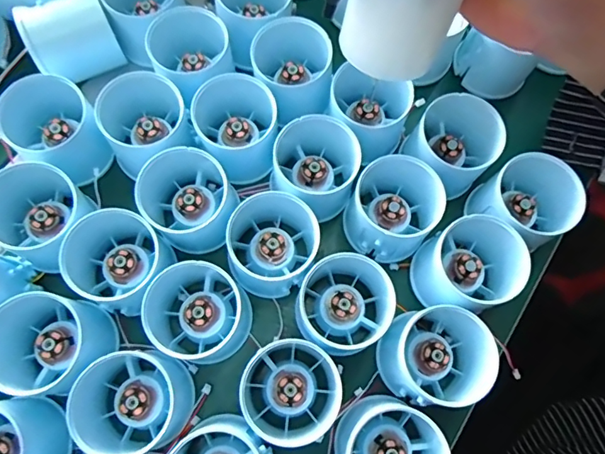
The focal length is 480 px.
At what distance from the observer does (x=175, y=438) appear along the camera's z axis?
27.5 cm

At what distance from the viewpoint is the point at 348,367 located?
0.951 ft

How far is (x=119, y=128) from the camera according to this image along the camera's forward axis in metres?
0.314

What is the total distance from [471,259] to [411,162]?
2.67 inches

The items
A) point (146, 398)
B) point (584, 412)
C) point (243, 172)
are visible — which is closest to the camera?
point (146, 398)

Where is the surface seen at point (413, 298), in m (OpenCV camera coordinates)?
(0.071, 0.046, 0.306)

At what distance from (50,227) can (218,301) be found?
109mm

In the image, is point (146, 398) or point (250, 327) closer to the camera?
point (146, 398)

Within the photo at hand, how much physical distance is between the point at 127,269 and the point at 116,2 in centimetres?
19.7

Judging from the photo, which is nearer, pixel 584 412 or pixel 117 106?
pixel 117 106

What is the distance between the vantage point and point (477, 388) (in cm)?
24.5

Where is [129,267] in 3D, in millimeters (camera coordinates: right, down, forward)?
(-100, 23, 275)

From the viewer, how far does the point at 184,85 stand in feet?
0.968

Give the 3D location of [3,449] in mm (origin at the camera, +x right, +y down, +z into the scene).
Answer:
(-154, 114, 246)

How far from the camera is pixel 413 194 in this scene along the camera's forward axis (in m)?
0.313

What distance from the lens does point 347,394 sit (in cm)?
28.4

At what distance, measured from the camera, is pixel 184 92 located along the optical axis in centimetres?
29.6

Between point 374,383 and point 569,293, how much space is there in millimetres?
822

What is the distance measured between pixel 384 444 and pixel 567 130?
0.246 metres

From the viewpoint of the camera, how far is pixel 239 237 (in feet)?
0.991

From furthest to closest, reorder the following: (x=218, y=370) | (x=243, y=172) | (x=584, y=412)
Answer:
(x=584, y=412), (x=243, y=172), (x=218, y=370)

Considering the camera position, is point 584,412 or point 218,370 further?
point 584,412

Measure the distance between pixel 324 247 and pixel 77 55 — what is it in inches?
8.14
